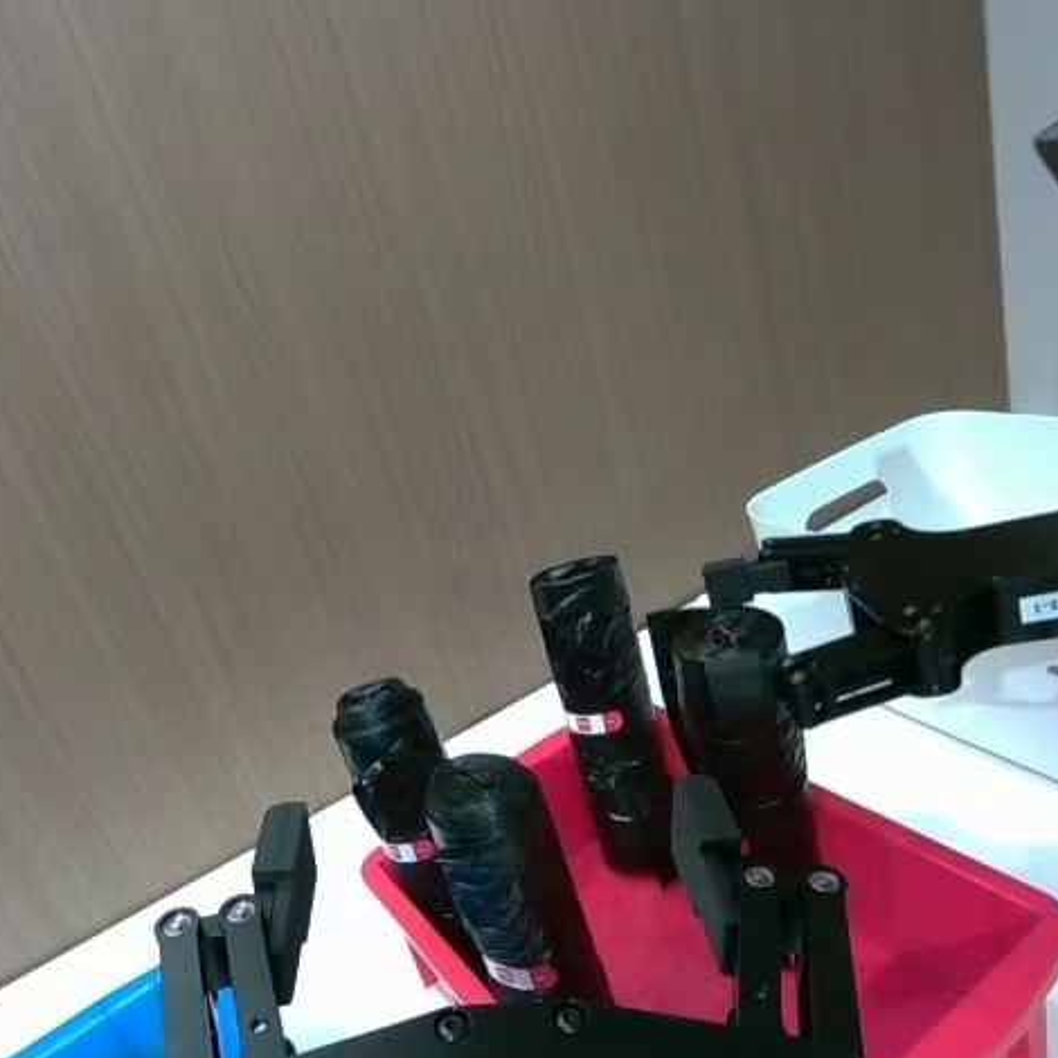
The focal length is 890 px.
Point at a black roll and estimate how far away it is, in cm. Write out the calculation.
Location: (500, 854)
Opposite edges: (456, 905), (567, 867)
Size in pixels = sqrt((567 - 456)^2 + (905 - 867)^2) = 117 px
True size: about 4.1 cm
Distance from the camera = focal length * true size / size in pixels = 890 * 4.1 / 117 = 31.2 cm
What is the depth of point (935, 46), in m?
0.731
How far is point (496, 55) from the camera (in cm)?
56.3
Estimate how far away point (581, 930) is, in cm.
32.2
